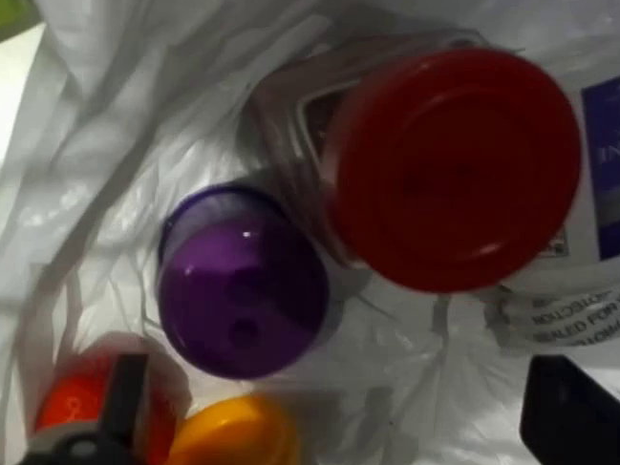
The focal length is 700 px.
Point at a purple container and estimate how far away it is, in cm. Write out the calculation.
Pixel: (240, 276)
Edges: (159, 282), (327, 282)
Size in the image = 327 - 159 = 168 px
Real size ~ 4.3 cm
Depth = focal length * real size / size in the image = 700 * 4.3 / 168 = 17.9 cm
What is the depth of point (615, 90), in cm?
18.0
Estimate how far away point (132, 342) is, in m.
0.235
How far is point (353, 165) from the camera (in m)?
0.120
